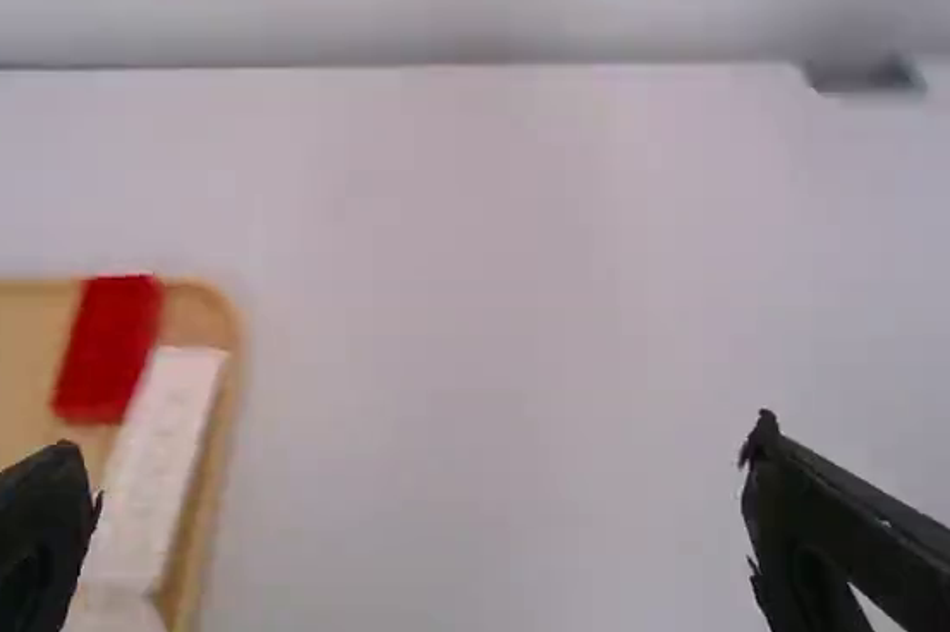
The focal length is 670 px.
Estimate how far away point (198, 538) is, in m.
0.260
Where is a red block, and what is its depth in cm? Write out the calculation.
Pixel: (110, 351)
Opposite edges: (88, 424), (129, 274)
Size in the image = √((129 − 88)² + (424 − 274)²) = 156 px
Physical size ≈ 6.8 cm
Depth = focal length × physical size ÷ size in the image = 670 × 6.8 ÷ 156 = 29.2 cm
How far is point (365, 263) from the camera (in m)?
0.339
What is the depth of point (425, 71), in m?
0.422
